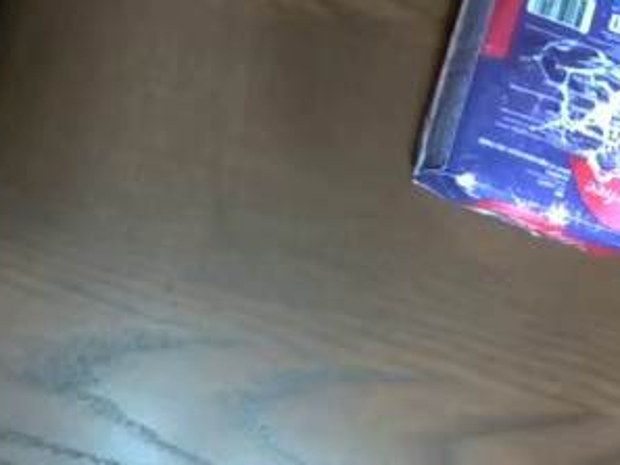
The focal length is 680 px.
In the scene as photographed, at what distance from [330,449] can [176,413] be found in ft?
0.282

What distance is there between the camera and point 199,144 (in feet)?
1.209

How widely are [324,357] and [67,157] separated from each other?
0.552 feet

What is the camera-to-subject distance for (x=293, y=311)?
37.0 cm

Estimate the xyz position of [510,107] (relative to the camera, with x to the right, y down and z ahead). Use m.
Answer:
(0.096, -0.060, 0.322)

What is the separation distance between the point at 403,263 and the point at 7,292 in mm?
206

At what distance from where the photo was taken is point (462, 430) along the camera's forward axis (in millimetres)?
376

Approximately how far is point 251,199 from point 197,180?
3.0 centimetres

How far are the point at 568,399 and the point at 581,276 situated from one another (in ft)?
0.241

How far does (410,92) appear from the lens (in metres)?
0.378

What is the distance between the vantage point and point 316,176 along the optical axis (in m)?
0.373

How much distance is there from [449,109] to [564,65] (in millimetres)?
59

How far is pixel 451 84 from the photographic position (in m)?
0.346

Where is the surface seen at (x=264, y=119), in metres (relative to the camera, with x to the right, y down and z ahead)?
(-0.023, -0.059, 0.371)

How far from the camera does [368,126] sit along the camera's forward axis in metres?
0.376

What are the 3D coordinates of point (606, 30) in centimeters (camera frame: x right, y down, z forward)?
(14.5, -9.9, 32.6)

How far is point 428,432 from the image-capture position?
1.229 feet

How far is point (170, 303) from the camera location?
0.366 m
